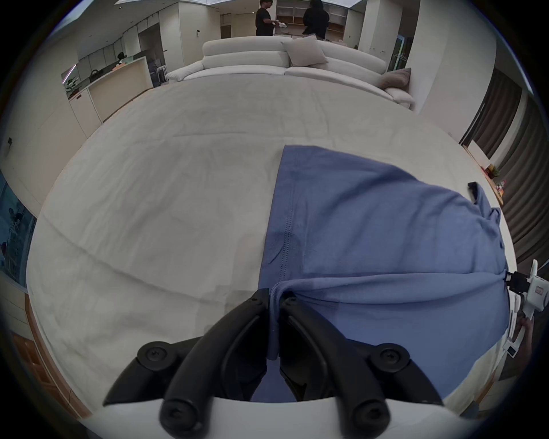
- measured depth of the spot at pixel (230, 256): 0.127 m.
- measured depth of the spot at pixel (258, 142): 0.201 m.
- measured depth of the spot at pixel (346, 266): 0.148 m.
